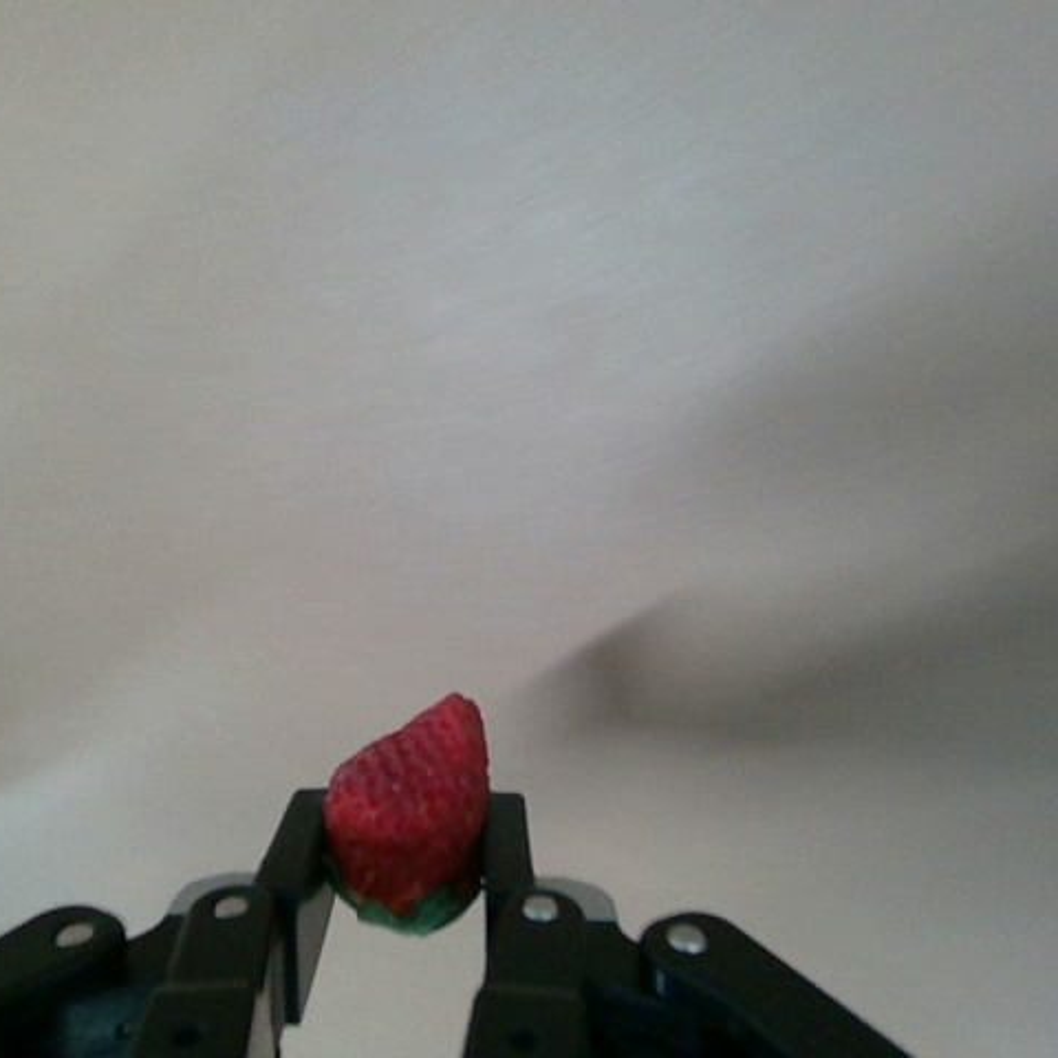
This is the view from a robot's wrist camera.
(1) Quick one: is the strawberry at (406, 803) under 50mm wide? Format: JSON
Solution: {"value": true}
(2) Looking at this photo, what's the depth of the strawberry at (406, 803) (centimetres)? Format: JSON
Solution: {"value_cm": 13.8}
